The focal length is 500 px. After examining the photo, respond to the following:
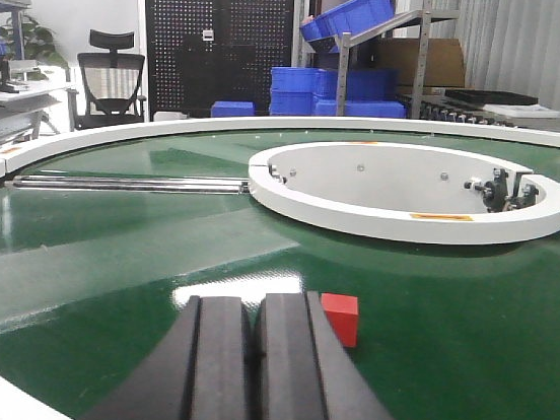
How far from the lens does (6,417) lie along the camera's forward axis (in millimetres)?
304

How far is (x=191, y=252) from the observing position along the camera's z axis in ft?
2.14

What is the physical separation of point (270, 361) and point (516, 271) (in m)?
0.62

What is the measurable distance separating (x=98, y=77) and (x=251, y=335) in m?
4.08

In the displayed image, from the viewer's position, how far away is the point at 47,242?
0.66m

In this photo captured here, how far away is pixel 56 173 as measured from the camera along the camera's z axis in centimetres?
101.6

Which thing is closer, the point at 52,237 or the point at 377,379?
the point at 377,379

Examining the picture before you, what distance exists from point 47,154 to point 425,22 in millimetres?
1978

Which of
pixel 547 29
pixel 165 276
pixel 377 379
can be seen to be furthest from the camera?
pixel 547 29

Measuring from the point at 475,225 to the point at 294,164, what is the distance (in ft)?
1.83

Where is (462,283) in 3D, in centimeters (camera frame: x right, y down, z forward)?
(21.0, 8.5, 59.8)

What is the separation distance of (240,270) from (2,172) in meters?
0.62

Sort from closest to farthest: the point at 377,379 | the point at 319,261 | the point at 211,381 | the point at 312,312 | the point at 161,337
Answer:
the point at 211,381
the point at 312,312
the point at 377,379
the point at 161,337
the point at 319,261

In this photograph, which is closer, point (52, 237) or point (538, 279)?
point (538, 279)

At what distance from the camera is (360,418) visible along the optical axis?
81 millimetres

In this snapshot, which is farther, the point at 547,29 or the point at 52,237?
the point at 547,29

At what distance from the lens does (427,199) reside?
1.24 metres

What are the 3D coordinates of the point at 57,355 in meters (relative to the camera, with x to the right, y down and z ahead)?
(-0.191, 0.125, 0.425)

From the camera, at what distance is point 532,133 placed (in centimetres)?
157.0

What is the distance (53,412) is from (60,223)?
1.560 feet

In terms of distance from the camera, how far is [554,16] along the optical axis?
2.94 m

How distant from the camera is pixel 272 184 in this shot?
852 millimetres

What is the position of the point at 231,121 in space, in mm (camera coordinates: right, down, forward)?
(-163, -300, 1679)
